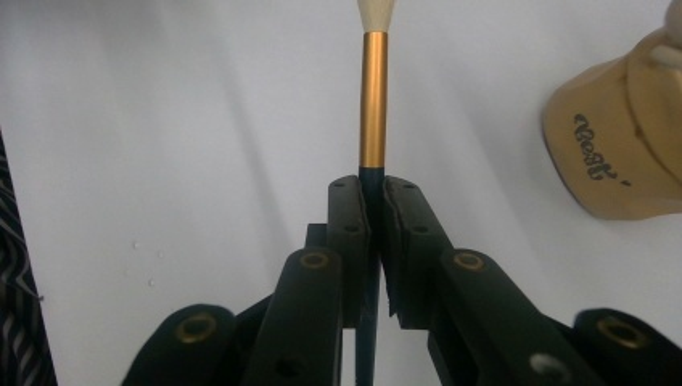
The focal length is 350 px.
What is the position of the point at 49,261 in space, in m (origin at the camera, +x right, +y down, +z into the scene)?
(-0.155, 0.036, 0.184)

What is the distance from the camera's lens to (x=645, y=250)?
0.612 ft

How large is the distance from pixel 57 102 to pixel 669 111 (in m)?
0.296

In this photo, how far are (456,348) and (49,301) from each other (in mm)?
209

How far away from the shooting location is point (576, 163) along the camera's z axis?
17.3 cm

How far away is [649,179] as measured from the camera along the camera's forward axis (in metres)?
0.143

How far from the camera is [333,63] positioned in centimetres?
21.1

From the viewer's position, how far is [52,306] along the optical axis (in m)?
0.179

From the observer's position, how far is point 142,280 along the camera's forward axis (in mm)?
183

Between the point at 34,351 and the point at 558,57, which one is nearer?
the point at 34,351

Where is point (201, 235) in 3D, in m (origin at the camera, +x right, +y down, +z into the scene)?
(-0.075, 0.023, 0.188)

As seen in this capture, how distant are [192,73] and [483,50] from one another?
0.177 metres

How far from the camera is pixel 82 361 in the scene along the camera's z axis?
17.4cm

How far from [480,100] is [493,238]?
3.20 inches

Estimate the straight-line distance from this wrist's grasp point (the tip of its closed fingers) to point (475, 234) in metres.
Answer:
0.101

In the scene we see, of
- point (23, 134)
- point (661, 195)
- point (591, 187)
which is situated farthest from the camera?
point (23, 134)

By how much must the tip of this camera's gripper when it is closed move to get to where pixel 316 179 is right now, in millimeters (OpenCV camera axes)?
(-22, -14, 84)

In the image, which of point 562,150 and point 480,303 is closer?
point 480,303

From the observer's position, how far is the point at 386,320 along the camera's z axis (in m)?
0.180

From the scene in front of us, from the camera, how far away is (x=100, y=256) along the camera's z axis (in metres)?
0.185

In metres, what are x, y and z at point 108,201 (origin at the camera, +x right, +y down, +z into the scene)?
(-0.128, 0.005, 0.192)

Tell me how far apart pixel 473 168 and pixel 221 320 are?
172 millimetres

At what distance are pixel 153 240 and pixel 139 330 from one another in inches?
1.82

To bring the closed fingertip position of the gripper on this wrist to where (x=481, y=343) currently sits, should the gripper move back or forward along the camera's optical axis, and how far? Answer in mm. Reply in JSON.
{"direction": "back", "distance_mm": 60}

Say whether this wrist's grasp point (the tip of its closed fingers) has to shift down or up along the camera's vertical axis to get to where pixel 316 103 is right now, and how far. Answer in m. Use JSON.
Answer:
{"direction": "up", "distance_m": 0.059}

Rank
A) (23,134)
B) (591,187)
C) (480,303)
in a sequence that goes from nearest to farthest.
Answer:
(480,303) < (591,187) < (23,134)

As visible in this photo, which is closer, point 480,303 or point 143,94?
point 480,303
